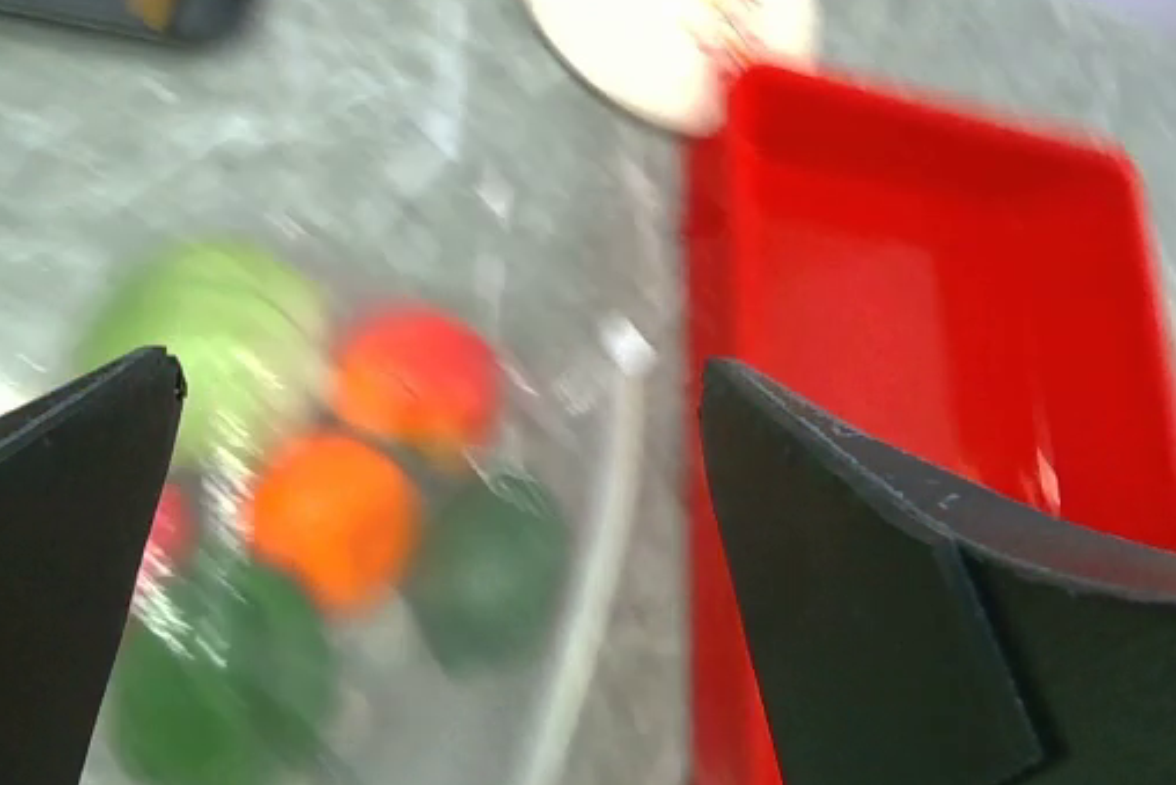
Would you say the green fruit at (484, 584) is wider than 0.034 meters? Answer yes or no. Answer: yes
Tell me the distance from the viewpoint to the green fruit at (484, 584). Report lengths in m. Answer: 0.367 meters
